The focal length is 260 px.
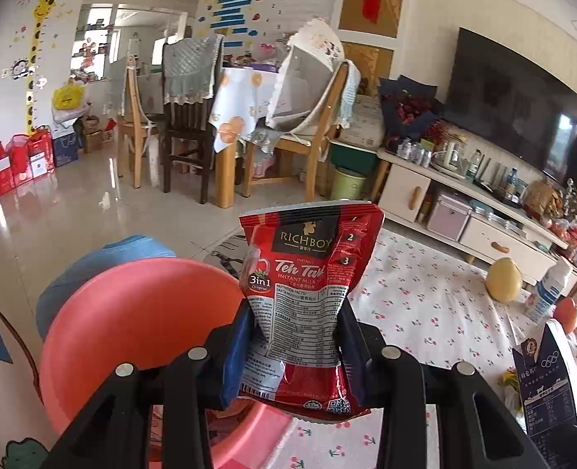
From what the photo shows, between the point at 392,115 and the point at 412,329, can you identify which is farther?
the point at 392,115

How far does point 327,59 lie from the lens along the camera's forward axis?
100.5cm

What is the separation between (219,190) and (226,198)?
0.06 metres

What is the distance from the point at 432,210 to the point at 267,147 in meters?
1.00

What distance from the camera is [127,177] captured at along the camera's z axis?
166.8 cm

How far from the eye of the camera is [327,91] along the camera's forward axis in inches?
43.64

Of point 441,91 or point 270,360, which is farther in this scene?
point 441,91

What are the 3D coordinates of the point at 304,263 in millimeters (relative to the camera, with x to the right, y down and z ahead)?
(7, 13, 114)

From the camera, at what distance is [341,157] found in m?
1.52

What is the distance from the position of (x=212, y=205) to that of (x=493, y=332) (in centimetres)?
142.3

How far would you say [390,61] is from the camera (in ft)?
4.19

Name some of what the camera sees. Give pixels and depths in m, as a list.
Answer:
- pink bin [133, 314]: 0.245 m

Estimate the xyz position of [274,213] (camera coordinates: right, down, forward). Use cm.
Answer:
(-0.8, -1.1, 13.4)

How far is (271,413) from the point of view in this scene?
0.581 feet

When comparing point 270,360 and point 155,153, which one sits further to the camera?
point 155,153

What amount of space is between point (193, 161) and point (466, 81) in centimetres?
174.7

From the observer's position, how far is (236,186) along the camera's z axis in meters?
1.65

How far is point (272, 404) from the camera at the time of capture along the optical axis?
0.09 m
